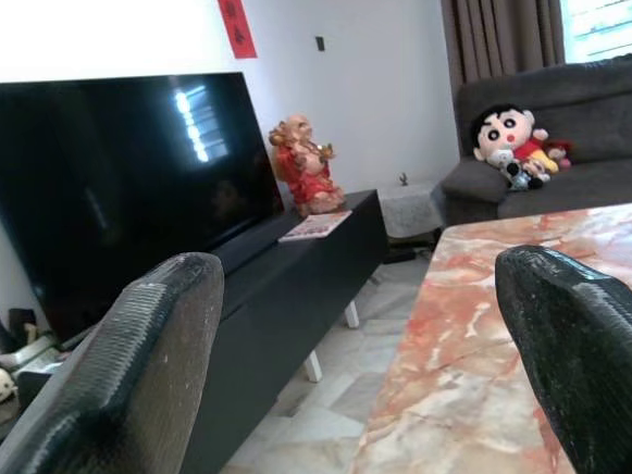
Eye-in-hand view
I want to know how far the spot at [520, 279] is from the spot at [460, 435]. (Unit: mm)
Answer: 297
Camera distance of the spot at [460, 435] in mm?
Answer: 339
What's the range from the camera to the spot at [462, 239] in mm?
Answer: 723
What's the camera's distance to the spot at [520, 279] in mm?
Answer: 89
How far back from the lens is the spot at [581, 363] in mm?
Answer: 69
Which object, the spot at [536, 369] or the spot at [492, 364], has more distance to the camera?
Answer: spot at [492, 364]
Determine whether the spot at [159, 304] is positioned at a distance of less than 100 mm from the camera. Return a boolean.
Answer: True
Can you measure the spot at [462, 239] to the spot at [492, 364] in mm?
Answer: 348
